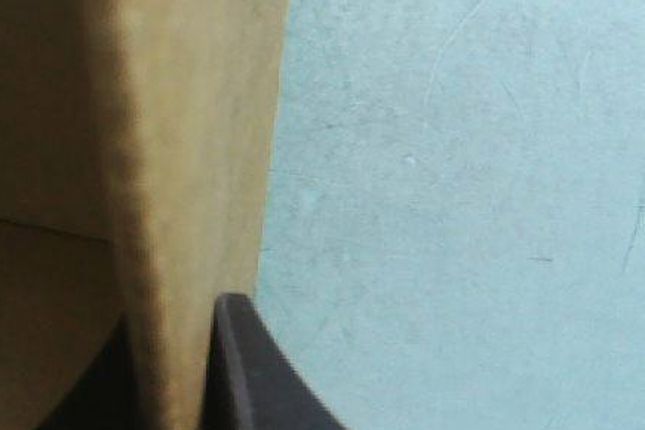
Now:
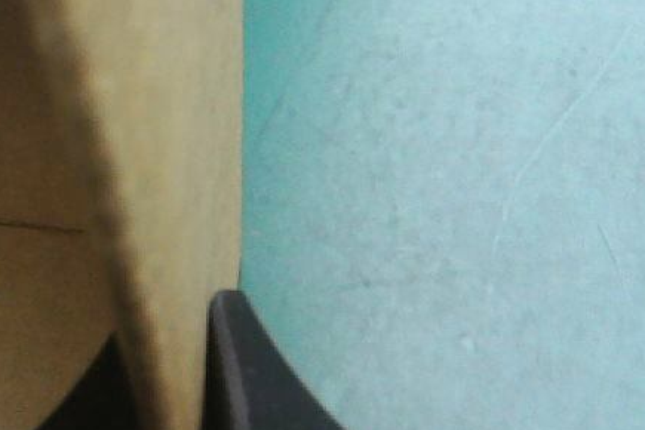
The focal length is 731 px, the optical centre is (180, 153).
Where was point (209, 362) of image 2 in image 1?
on the gripper
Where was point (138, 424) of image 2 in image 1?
on the gripper
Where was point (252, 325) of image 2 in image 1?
on the gripper
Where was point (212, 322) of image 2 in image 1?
on the gripper
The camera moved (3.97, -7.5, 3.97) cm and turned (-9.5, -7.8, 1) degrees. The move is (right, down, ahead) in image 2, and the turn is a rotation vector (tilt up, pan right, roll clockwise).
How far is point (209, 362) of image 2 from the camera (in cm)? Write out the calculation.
In image 1: it moves with the camera, so can't triangulate
Estimated depth ~ 9.8 cm
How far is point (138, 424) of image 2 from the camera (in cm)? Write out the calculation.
In image 1: it moves with the camera, so can't triangulate
Estimated depth ~ 8.0 cm
